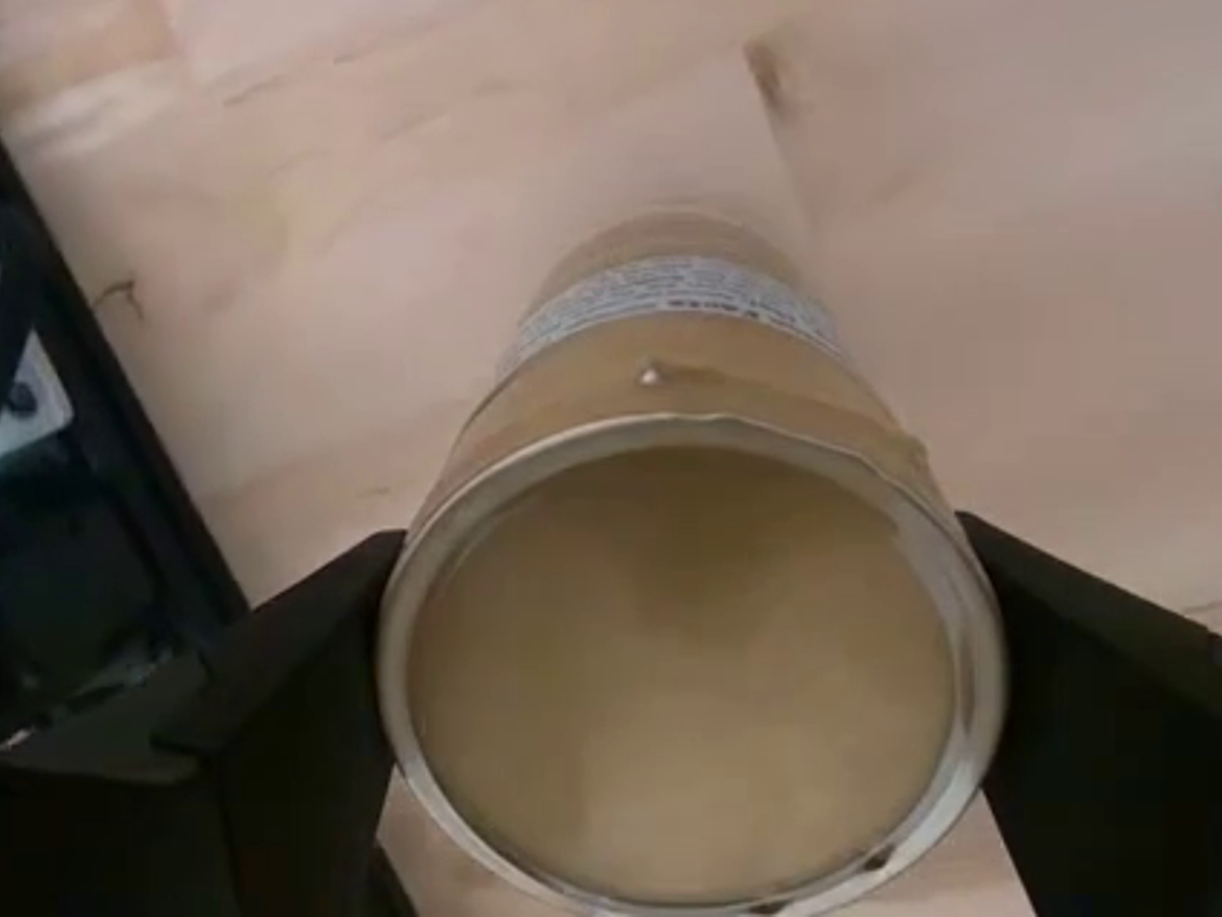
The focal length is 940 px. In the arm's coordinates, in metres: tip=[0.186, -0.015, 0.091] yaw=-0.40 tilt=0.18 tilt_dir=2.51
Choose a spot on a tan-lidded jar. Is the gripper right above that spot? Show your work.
Tan-lidded jar: at (694, 648)
Going straight down, the gripper lands at: (657, 570)
Error right in the image ≈ 0.006 m
Error up in the image ≈ 0.004 m
Image right, in the arm's axes = (cos(yaw), sin(yaw)) = (cos(-0.40), sin(-0.40)) = (0.921, -0.389)
Image up, in the arm's axes = (-sin(yaw), cos(yaw)) = (0.389, 0.921)
Move = error right × image right + error up × image up = 0.006 × (0.921, -0.389) + 0.004 × (0.389, 0.921) = (0.007, 0.001) m
Target = tip + move = (0.186, -0.015) + (0.007, 0.001) = (0.193, -0.014) m
Distance to move = √(0.007² + 0.001²) = 0.007 m
Lined up (within 0.02 m)? 0.007 < 0.02, so yes
